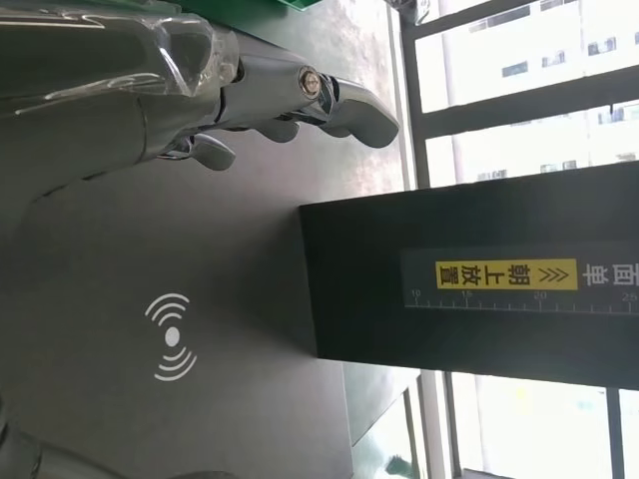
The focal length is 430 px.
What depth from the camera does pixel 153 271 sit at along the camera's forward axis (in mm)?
243

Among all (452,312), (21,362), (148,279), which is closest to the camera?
(21,362)

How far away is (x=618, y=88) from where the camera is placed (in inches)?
80.72

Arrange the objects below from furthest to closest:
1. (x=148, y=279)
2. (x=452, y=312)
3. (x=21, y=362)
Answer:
(x=452, y=312), (x=148, y=279), (x=21, y=362)

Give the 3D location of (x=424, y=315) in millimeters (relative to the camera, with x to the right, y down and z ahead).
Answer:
(81, 60, 341)

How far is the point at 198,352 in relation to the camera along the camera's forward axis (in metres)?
0.271

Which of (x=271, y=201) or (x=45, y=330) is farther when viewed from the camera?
(x=271, y=201)

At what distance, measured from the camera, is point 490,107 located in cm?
237.4

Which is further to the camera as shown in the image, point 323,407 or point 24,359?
point 323,407

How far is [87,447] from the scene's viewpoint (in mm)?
195

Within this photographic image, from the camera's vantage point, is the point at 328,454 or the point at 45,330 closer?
the point at 45,330

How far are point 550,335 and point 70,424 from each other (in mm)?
290

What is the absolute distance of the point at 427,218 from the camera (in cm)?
33.2

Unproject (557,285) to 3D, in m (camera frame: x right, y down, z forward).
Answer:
(0.154, 0.030, 0.291)

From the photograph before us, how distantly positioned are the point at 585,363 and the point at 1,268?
332 millimetres

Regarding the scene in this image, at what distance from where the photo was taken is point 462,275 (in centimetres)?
32.3

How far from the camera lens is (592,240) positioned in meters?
0.279

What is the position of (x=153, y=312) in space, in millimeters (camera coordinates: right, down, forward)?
(-96, 42, 240)

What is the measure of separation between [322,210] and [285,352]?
0.127m

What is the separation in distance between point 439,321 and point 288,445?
0.535 ft

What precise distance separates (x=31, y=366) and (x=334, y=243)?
0.250 meters

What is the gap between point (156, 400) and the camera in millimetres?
237

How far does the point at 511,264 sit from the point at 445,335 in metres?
0.072
